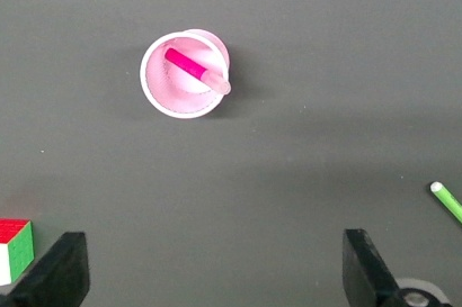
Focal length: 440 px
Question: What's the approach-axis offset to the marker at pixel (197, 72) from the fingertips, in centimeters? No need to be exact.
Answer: 31 cm

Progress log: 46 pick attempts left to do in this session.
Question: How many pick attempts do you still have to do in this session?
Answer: I have 46 pick attempts left to do.

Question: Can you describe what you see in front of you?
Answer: I see a grey surface with a pink cup near the top that has a pink marker-like stick in it. A cube with red, green and white faces is partly visible at the left edge, and a green stick with a white end is at the right edge. My two dark gripper fingers show at the bottom.

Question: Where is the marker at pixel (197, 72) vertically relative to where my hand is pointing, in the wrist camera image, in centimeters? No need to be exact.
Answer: Up 6 cm

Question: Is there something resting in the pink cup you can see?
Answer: Yes, a pink stick.

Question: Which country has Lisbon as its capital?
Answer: Portugal.

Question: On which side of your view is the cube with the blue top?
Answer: The cube's top is red, not blue, and it is on the left side.

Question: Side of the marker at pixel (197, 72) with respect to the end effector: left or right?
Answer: Left

